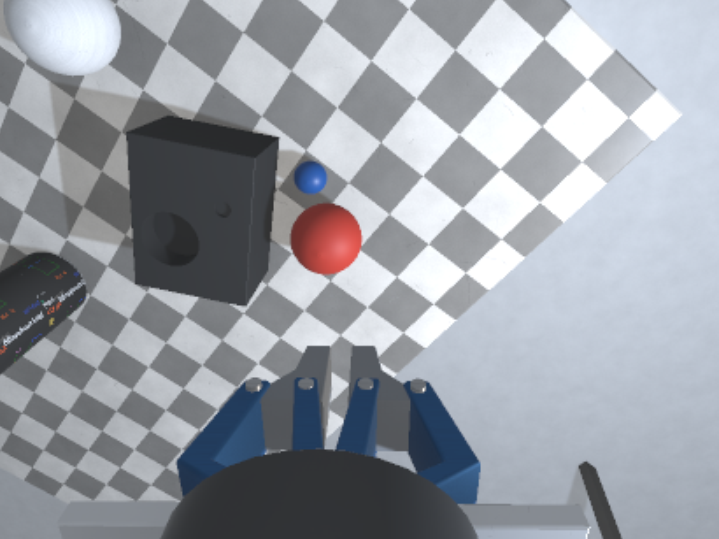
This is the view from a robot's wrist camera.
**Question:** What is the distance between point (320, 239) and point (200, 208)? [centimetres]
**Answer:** 8.8 cm

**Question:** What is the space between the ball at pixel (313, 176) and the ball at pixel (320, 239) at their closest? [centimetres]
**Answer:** 0.8 cm

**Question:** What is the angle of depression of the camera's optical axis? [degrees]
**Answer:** 60°

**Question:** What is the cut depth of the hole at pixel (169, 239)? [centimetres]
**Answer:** 1.8 cm

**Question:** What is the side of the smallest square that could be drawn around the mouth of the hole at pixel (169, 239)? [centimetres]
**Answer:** 4.5 cm

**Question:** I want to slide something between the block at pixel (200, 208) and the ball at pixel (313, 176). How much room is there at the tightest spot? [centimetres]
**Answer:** 1.8 cm

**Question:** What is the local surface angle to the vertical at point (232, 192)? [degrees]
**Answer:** 89°

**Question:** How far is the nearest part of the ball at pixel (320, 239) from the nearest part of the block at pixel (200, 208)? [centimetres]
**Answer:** 2.4 cm

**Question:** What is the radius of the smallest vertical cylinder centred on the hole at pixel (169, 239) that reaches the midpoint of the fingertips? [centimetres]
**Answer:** 16.6 cm

